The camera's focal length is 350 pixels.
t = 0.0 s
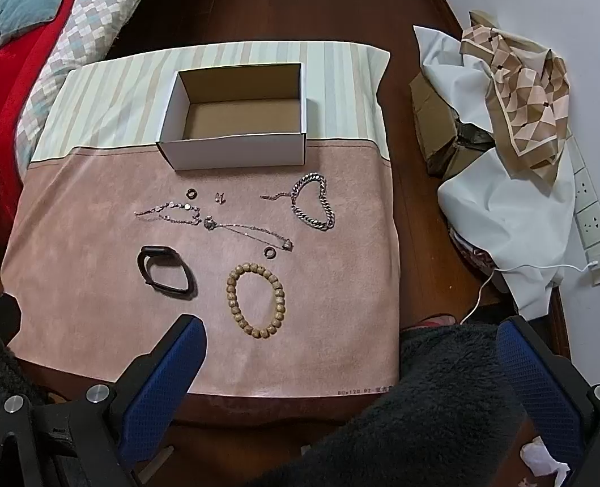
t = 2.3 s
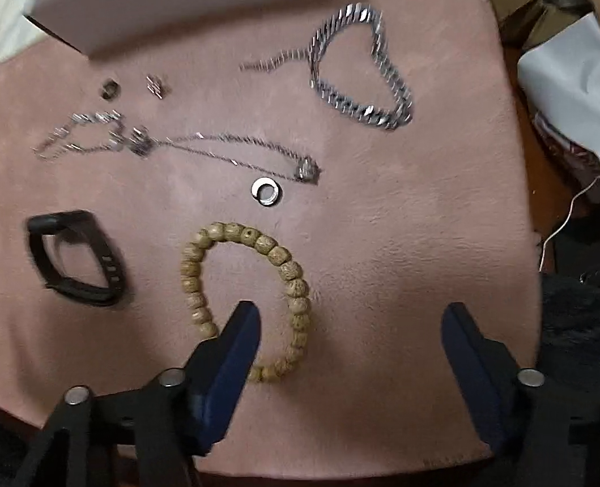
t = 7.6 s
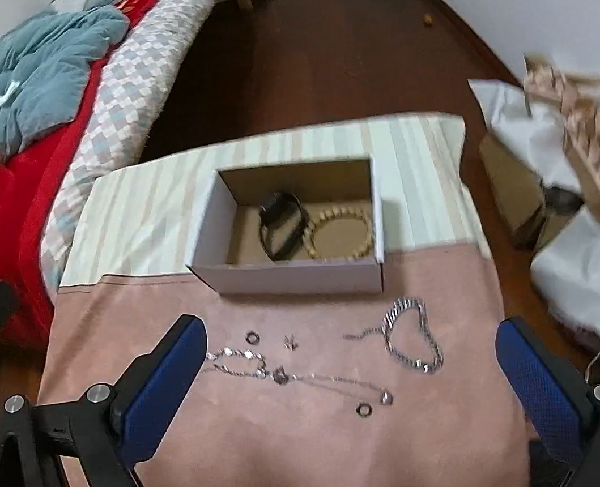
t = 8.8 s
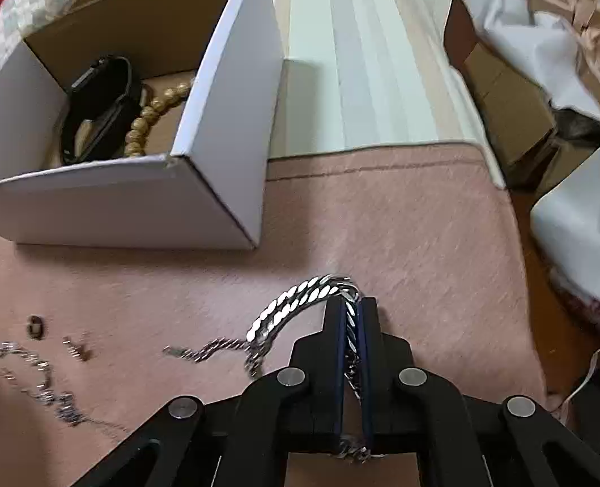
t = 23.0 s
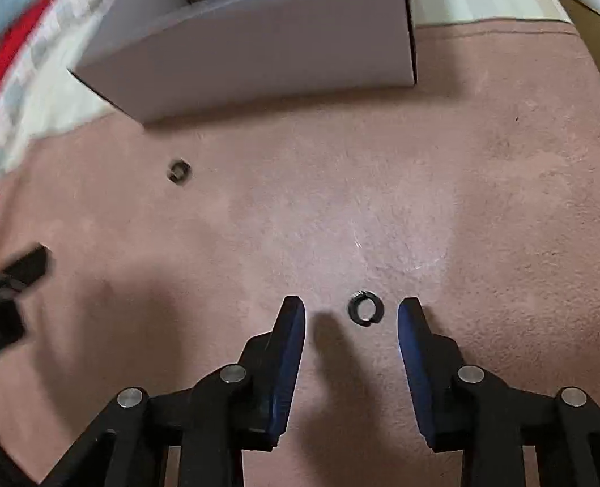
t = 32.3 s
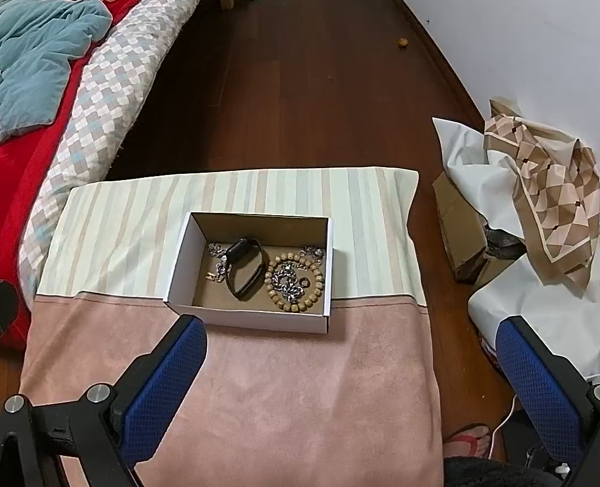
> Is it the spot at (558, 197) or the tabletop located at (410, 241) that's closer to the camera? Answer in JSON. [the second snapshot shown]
{"result": "tabletop located at (410, 241)"}
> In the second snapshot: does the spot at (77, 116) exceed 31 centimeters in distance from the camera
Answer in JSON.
{"result": false}
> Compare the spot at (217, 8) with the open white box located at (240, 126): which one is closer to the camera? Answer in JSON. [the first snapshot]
{"result": "open white box located at (240, 126)"}
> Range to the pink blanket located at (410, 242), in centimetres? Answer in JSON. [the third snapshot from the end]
{"result_cm": 13.7}
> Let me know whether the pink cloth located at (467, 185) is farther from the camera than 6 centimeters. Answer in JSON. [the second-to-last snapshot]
{"result": true}
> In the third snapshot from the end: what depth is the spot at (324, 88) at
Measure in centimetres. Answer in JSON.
{"result_cm": 17.1}
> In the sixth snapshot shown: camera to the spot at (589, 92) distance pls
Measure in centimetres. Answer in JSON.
{"result_cm": 53.3}
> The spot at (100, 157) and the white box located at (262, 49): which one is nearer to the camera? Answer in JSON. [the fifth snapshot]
{"result": "white box located at (262, 49)"}
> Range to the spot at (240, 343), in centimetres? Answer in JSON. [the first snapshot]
{"result_cm": 37.9}
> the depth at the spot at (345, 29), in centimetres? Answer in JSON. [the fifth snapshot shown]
{"result_cm": 11.9}
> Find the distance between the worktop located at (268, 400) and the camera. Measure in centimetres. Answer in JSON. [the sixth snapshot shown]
{"result_cm": 37.1}
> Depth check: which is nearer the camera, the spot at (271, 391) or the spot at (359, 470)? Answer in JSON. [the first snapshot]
{"result": "spot at (359, 470)"}
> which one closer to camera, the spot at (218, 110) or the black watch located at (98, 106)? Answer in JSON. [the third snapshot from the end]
{"result": "spot at (218, 110)"}
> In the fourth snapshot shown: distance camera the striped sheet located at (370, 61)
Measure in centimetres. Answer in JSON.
{"result_cm": 17.4}
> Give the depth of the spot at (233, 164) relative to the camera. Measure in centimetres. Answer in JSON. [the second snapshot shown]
{"result_cm": 17.2}
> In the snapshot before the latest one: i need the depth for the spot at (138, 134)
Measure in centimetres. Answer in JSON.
{"result_cm": 21.2}
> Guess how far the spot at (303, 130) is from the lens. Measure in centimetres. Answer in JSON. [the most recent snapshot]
{"result_cm": 120.8}
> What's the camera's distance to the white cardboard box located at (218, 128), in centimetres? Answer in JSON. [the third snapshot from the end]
{"result_cm": 9.7}
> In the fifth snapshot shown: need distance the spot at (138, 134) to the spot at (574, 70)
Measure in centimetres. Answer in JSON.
{"result_cm": 26.6}
